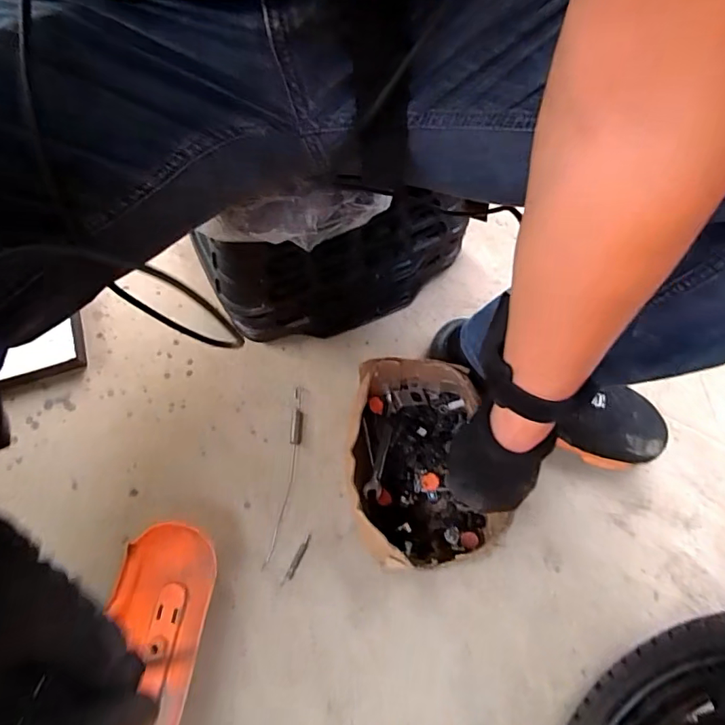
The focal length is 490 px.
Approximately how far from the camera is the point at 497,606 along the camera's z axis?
1.712 ft

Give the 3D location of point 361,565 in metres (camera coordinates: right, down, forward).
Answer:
(-0.001, 0.223, 0.535)

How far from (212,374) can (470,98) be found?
0.445 meters

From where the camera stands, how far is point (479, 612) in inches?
20.50

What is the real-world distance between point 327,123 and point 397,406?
33.2cm

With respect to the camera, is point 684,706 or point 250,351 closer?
point 684,706

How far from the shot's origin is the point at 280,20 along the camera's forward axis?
250mm

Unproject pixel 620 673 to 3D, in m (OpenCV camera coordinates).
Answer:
(0.245, 0.296, 0.463)

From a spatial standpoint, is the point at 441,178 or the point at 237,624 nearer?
the point at 441,178

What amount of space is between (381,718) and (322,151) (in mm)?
536

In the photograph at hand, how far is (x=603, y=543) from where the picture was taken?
1.771ft

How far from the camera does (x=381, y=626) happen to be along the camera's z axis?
0.517m

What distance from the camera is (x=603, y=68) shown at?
0.183 meters

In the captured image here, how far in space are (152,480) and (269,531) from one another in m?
0.153

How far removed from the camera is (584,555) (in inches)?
21.06

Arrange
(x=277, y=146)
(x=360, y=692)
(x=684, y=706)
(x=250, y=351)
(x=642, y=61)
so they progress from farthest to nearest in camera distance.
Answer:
1. (x=250, y=351)
2. (x=360, y=692)
3. (x=684, y=706)
4. (x=277, y=146)
5. (x=642, y=61)

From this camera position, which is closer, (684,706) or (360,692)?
(684,706)

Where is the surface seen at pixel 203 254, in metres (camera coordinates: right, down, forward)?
(-0.169, -0.114, 0.516)

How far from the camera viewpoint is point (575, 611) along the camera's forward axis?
51.9 centimetres

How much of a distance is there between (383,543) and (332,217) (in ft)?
1.025

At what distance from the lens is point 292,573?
533 millimetres

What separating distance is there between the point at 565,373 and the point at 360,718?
16.86 inches

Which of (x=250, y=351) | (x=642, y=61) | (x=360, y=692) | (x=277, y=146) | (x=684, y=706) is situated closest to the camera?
(x=642, y=61)
